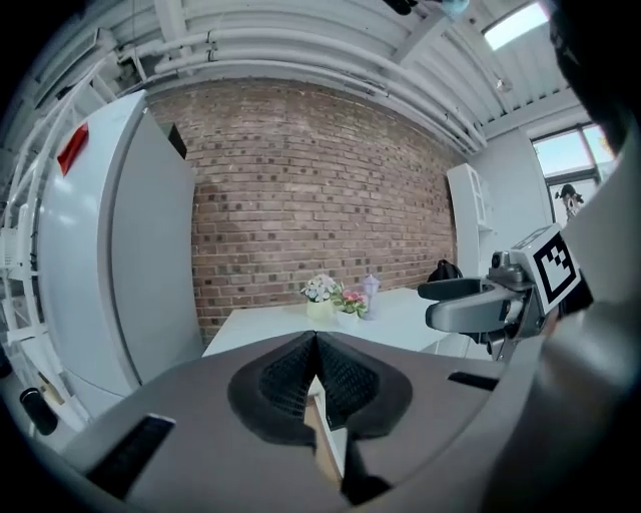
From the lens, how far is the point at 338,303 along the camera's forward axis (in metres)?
0.59

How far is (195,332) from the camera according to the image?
623 mm

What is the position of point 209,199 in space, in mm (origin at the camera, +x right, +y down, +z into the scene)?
(-628, -337, 737)

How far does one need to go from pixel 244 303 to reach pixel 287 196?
676 mm

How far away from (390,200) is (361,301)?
0.92m

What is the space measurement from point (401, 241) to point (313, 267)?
75.1 cm

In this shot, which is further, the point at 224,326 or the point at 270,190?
the point at 270,190

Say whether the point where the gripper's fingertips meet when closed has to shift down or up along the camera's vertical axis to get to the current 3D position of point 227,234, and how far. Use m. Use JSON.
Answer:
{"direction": "up", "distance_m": 0.184}

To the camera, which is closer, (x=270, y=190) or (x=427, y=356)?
(x=427, y=356)

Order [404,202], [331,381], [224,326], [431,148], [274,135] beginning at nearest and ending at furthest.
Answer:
[331,381]
[224,326]
[274,135]
[404,202]
[431,148]

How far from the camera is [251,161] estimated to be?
79.9 cm

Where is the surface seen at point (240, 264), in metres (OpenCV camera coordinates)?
(-0.438, 0.033, 0.801)

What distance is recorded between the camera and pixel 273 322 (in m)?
0.66

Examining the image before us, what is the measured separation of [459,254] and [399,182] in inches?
42.10

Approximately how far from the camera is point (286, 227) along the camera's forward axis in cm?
87.3

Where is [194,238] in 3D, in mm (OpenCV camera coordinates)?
(-701, -109, 718)

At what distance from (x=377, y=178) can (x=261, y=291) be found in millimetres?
1149

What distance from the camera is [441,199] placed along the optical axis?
1340 mm

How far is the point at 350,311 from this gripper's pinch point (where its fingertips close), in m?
0.47

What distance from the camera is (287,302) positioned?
881 millimetres

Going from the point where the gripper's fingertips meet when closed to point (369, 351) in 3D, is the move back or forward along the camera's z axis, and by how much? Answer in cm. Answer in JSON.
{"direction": "back", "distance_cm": 3.6}

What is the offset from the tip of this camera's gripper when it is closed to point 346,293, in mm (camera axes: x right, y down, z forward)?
(96, 80, 454)

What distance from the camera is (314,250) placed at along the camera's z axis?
3.041 feet

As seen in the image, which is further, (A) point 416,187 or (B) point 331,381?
(A) point 416,187

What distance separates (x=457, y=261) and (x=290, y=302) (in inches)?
71.51

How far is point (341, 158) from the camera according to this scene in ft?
3.18

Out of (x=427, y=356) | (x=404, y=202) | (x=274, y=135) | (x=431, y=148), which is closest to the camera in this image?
(x=427, y=356)
